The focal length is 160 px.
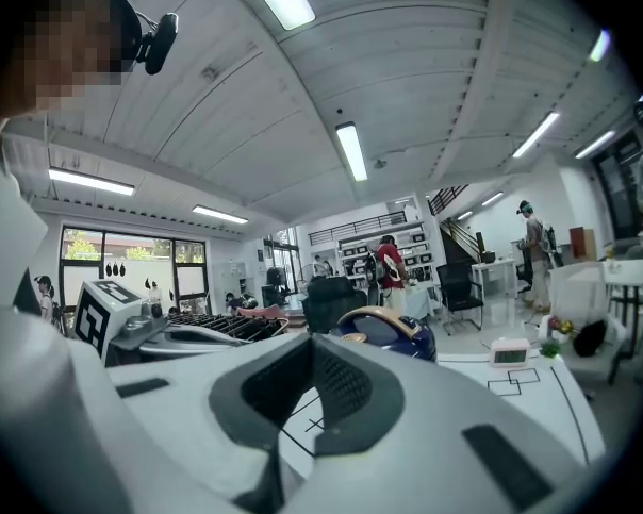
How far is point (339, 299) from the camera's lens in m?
1.240

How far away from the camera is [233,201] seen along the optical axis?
263.5cm

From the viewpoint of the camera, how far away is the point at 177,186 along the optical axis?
1777 mm

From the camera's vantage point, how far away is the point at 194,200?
2439mm

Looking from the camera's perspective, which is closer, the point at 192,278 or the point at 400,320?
the point at 400,320

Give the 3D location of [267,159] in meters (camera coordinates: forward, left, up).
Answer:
(2.000, 0.747, 1.391)

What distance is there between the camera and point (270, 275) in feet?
16.295

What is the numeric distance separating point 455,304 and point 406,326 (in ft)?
7.531

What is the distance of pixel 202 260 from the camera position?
3.899 metres

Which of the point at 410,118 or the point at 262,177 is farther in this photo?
the point at 262,177

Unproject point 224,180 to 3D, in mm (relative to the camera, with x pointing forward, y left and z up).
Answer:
(2181, 1546, 1235)

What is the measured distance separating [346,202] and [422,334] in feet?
12.867

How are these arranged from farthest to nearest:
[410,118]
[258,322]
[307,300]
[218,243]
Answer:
[218,243] → [410,118] → [307,300] → [258,322]

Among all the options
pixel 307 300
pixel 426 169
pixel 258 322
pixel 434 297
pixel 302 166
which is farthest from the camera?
pixel 434 297

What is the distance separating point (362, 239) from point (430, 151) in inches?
87.85

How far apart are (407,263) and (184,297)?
206.37 inches

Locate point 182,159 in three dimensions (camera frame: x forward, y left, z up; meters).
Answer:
(1.467, 1.778, 1.279)

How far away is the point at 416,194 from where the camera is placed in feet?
10.815

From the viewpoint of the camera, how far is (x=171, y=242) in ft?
10.122

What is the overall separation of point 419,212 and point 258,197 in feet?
11.450

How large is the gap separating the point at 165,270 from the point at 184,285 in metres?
0.625

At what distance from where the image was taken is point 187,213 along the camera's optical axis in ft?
9.175

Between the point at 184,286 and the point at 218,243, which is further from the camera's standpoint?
the point at 218,243
